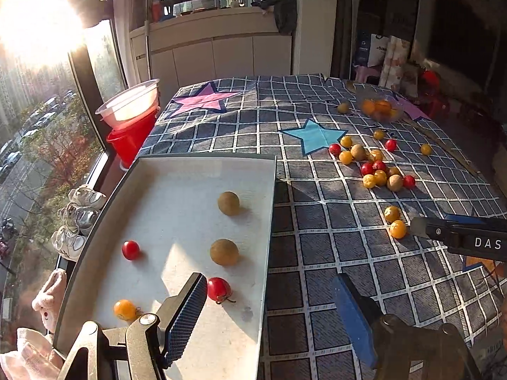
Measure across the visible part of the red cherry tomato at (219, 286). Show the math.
Physical size ≈ 2.3 cm
Opposite edges: (219, 277), (220, 304)
Size in pixels = sqrt((220 - 219)^2 + (304 - 277)^2) = 27 px
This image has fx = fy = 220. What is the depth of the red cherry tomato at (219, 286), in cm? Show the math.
Depth = focal length * physical size / size in pixels = 220 * 2.3 / 27 = 18.7 cm
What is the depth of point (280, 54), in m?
1.28
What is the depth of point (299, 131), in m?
0.37
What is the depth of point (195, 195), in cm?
26.9
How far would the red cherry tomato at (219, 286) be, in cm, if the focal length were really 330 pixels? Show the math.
Depth = focal length * physical size / size in pixels = 330 * 2.3 / 27 = 28.1 cm
